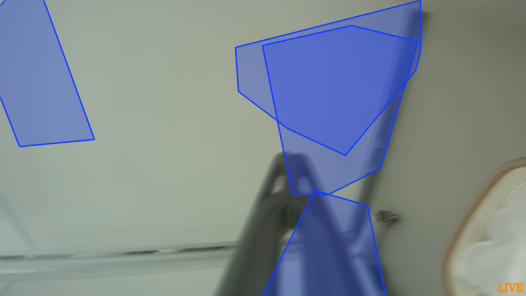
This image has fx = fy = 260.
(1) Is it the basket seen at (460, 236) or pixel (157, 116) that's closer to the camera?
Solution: The basket seen at (460, 236).
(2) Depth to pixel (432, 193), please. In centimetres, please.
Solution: Roughly 65.4 cm.
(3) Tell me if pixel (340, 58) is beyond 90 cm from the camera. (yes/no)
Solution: No.
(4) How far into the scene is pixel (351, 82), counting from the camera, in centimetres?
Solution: Roughly 72.8 cm.
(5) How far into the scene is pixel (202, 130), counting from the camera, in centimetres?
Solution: Roughly 77.6 cm.
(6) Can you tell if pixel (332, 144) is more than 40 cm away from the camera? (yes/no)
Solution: Yes.
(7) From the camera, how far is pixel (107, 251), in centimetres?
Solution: Roughly 98.0 cm.
